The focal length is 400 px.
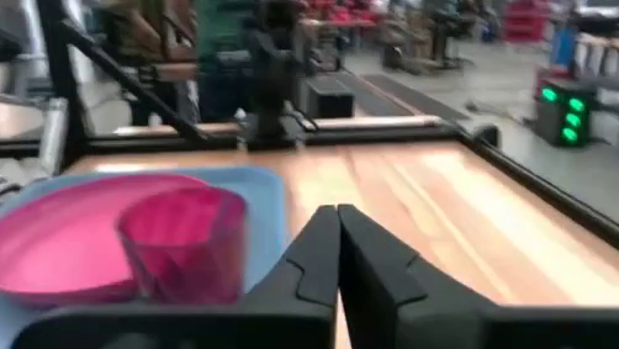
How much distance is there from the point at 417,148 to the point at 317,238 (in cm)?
71.1

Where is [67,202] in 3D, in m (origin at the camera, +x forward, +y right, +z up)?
(0.504, -0.309, -0.036)

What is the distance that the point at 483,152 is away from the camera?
0.729 m

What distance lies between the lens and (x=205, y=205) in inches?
12.46

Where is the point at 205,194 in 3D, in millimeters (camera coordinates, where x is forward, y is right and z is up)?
(317, -82, -15)

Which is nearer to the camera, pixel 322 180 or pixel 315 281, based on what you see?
pixel 315 281

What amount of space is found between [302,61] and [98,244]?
0.336 meters

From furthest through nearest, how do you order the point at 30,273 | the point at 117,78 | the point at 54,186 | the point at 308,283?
the point at 117,78 > the point at 54,186 > the point at 30,273 > the point at 308,283

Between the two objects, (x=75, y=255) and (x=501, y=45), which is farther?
(x=501, y=45)

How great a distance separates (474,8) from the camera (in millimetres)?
4995

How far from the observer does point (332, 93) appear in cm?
222.8

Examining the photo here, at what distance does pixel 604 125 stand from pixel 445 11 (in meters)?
2.367

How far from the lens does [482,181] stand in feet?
2.089

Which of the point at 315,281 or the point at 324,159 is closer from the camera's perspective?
the point at 315,281

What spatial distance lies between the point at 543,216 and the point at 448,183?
136 mm

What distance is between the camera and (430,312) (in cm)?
5.9

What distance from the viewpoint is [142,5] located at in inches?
78.46

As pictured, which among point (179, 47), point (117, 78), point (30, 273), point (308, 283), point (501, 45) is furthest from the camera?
point (501, 45)

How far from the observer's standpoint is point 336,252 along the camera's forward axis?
0.079 m

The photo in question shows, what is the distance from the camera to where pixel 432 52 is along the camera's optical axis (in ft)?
16.909

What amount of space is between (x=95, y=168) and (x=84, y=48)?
0.706 feet

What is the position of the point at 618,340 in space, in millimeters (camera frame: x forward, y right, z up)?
(37, 27, -15)

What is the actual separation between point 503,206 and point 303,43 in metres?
0.352
